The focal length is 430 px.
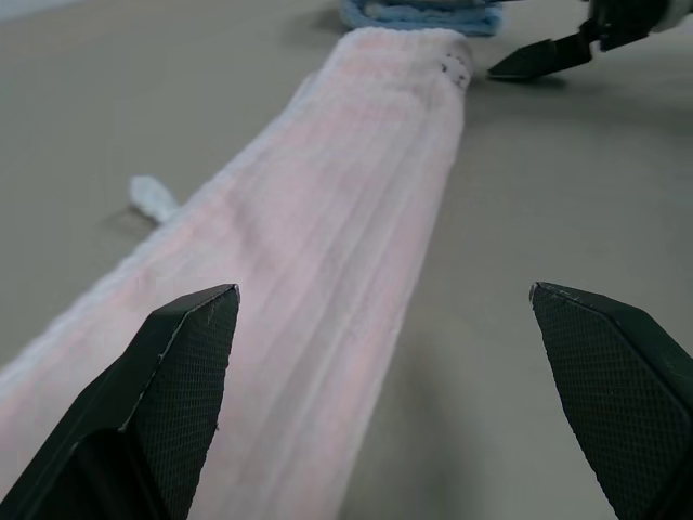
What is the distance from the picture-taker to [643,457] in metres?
0.06

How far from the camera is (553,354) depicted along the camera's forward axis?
0.09 metres

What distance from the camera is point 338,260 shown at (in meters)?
0.18

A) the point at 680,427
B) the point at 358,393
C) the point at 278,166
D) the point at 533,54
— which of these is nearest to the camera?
the point at 680,427

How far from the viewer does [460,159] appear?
0.782 feet

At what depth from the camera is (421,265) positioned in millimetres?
177

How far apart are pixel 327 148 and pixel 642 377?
0.20 m

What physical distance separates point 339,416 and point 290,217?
0.317ft

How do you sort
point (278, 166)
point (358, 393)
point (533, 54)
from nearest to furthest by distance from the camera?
point (358, 393)
point (278, 166)
point (533, 54)

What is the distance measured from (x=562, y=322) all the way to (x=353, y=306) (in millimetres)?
83

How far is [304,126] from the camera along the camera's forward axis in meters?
0.26

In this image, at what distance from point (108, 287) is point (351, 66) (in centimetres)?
24.0

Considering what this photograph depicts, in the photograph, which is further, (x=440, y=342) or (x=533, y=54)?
(x=533, y=54)

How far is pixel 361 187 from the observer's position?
213 millimetres

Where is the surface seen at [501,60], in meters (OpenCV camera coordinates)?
(0.120, -0.156, 0.327)

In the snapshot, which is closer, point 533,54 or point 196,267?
point 196,267

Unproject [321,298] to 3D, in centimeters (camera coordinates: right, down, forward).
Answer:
(-0.9, 1.4, 16.2)

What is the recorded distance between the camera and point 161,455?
6.3 centimetres

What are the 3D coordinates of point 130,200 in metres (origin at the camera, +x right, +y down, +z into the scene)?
(-0.110, -0.031, 0.217)

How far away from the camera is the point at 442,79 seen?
300mm

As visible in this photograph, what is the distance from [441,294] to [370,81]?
0.20 metres

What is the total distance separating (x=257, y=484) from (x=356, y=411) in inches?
1.40

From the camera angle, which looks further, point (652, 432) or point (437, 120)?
point (437, 120)
